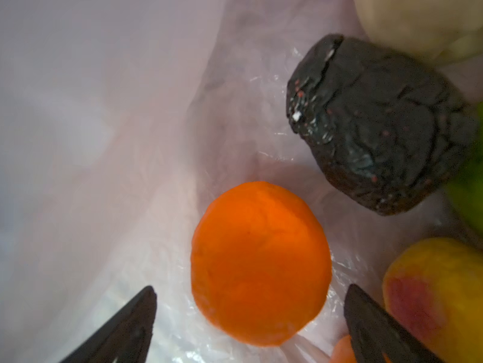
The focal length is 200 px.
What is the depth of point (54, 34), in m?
0.147
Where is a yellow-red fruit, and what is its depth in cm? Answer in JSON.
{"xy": [467, 301], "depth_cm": 7.5}
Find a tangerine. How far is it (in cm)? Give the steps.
Position in the image: (260, 263)
Opposite edges: (197, 225), (324, 303)
Apparent size = sqrt((324 - 197)**2 + (303 - 225)**2) = 149 px
True size ~ 6.8 cm
Distance = focal length * true size / apparent size = 200 * 6.8 / 149 = 9.1 cm
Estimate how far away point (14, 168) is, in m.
0.171
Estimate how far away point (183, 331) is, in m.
0.160
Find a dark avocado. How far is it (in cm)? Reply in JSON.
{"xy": [379, 125], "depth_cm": 7.0}
